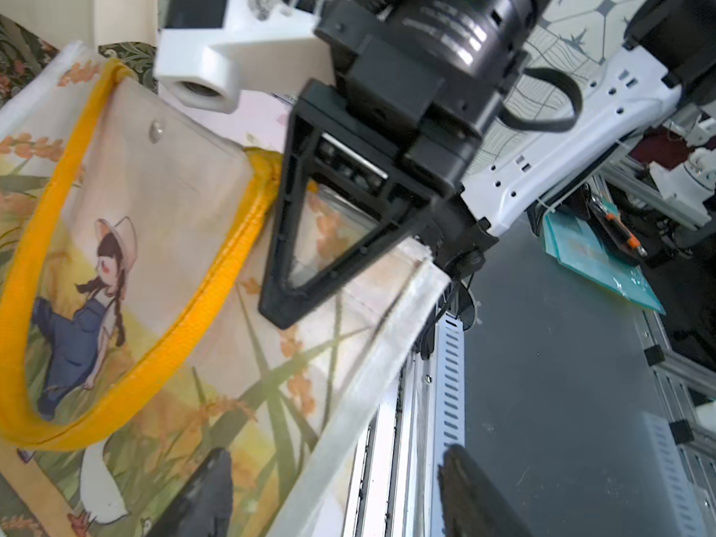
The spot at <240, 392> or the spot at <71, 324>, which one's closer?
spot at <240, 392>
The spot at <27, 264> or the spot at <197, 430>, which one's closer?
spot at <197, 430>
The spot at <612, 189> or the spot at <212, 306>, which one's closer?
spot at <212, 306>
Tell me how far into the scene the spot at <420, 442> sits, measured from the camera. I need it in millimeters. Digits only.
433
